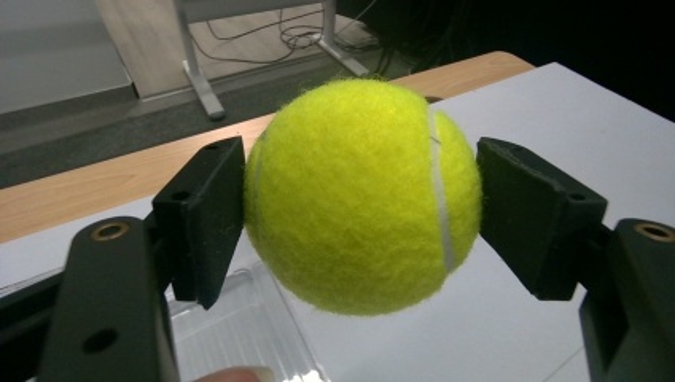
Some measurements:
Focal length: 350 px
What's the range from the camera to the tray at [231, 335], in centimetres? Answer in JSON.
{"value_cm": 24.6}
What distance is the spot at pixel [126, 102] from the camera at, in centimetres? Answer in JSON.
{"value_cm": 159.7}
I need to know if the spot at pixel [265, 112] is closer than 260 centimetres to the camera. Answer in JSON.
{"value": true}
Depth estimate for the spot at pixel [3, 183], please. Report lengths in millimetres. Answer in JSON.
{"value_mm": 1222}
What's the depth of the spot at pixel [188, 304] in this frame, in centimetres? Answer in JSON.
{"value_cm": 25.5}
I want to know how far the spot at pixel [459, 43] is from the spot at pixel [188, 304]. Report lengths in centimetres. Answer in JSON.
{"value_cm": 158.4}
